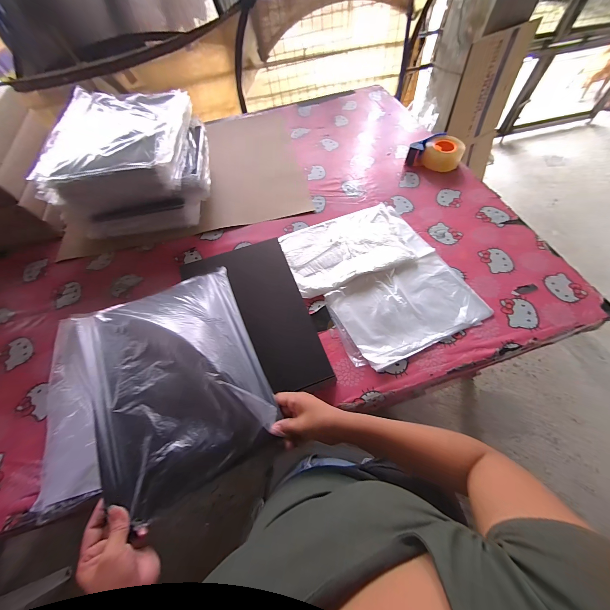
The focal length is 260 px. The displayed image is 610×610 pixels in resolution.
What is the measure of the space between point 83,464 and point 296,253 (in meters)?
0.61

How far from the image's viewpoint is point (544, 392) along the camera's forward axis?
4.281 feet

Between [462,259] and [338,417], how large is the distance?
1.784ft

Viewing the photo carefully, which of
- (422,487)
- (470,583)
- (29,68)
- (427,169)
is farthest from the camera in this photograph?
(29,68)

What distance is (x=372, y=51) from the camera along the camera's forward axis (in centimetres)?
150.8

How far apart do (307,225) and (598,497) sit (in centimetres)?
162.8

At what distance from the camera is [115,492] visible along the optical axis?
0.34 meters

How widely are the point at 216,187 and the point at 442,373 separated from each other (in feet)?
2.53

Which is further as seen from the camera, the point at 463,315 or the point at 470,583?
the point at 463,315

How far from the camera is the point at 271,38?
1.35 meters

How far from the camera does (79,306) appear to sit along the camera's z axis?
667 millimetres

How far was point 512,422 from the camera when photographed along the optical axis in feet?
4.05

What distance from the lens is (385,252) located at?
26.29 inches

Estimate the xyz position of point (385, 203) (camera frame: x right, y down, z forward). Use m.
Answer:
(0.240, -0.303, 0.768)

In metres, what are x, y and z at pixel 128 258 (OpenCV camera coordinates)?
(-0.491, -0.129, 0.719)

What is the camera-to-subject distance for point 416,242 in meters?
0.69

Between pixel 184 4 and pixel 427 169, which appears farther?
pixel 184 4

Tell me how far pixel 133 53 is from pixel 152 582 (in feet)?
6.34

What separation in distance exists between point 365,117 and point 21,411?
4.462ft

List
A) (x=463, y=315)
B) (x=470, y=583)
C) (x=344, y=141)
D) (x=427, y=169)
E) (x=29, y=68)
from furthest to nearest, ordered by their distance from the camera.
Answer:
(x=29, y=68), (x=344, y=141), (x=427, y=169), (x=463, y=315), (x=470, y=583)

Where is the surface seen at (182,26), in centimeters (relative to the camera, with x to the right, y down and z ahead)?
(-62.5, -142.6, 131.9)

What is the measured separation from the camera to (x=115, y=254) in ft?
2.36

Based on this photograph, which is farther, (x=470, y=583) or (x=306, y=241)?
(x=306, y=241)
